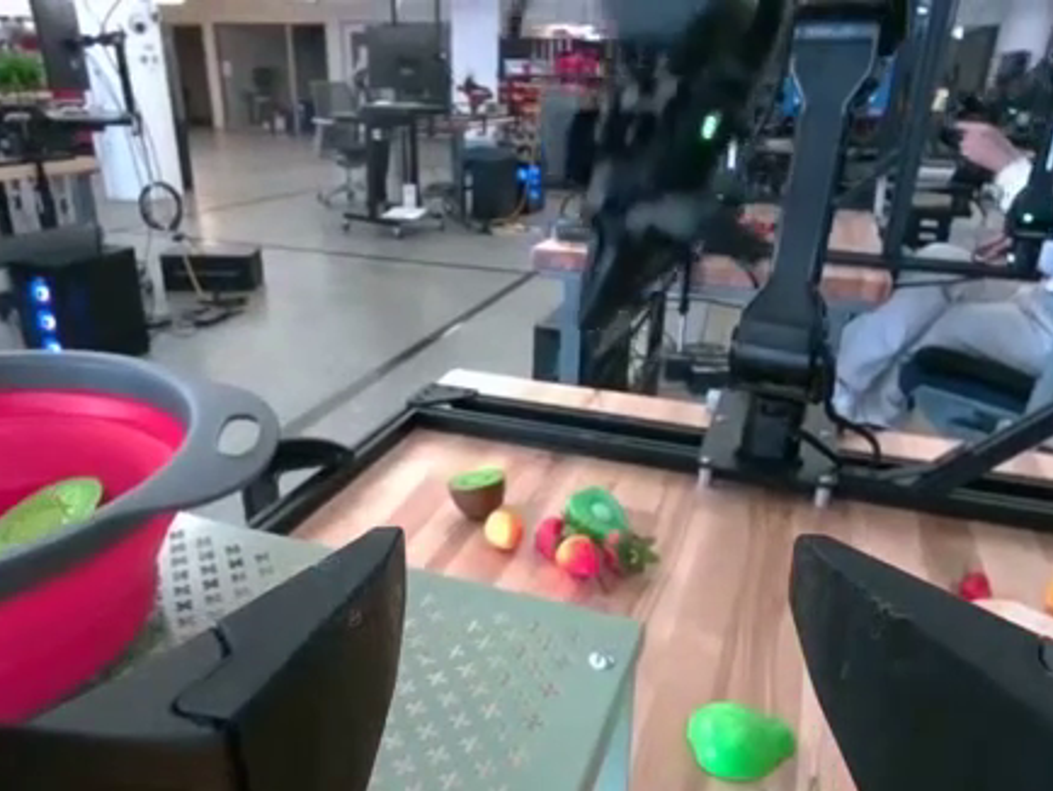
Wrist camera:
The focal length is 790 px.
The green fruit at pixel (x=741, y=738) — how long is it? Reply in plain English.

Taking its longest dimension, the green fruit at pixel (x=741, y=738) measures about 61 millimetres.

